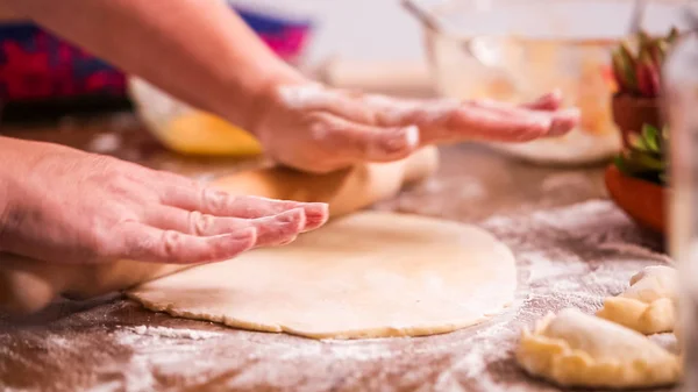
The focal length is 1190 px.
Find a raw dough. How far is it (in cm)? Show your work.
Pixel: (351, 282)
Opposite edges: (132, 296), (515, 271)
Span in the image = sqrt((515 - 132)**2 + (296 - 271)**2) = 384 px
Physical span ~ 20.5 cm
Distance = focal length * physical span / span in the image = 1190 * 20.5 / 384 = 63.5 cm
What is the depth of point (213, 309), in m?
0.600
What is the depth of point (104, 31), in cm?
76.3
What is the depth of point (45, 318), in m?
0.599
